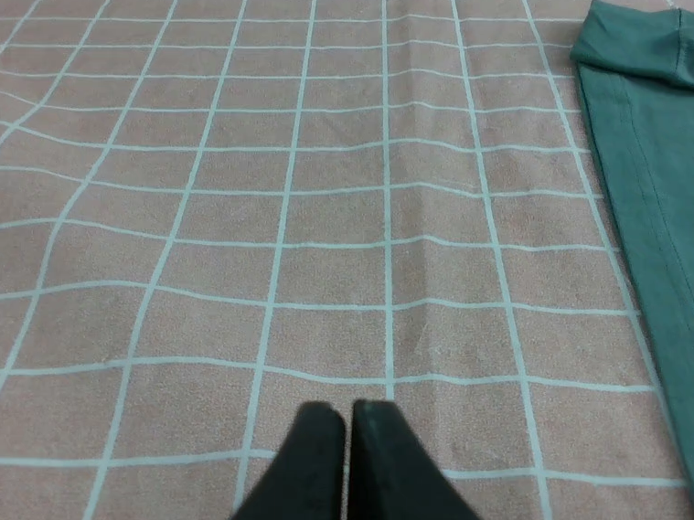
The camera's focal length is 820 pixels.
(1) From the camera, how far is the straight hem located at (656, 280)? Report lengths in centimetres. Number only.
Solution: 34.1
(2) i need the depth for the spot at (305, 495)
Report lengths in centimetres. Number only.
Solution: 8.7
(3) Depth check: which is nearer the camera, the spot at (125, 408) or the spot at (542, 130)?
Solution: spot at (125, 408)
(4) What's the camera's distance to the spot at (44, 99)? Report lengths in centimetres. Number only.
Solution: 46.0
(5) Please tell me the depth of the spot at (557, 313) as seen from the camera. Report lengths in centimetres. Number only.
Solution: 32.6
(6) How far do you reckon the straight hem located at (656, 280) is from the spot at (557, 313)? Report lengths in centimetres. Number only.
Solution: 4.8
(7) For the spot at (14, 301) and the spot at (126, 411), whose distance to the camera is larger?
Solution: spot at (14, 301)
